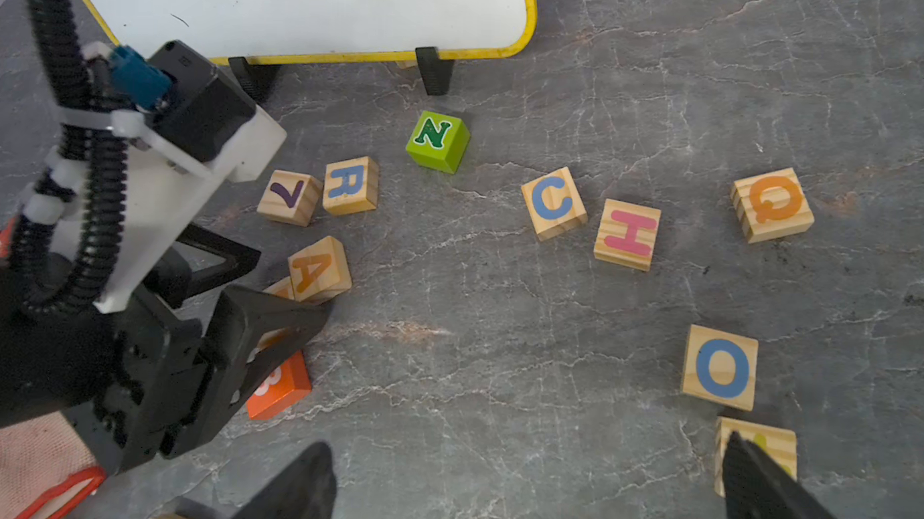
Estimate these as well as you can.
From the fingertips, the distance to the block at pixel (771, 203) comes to 19.2 cm.
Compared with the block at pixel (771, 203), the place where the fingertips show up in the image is lower.
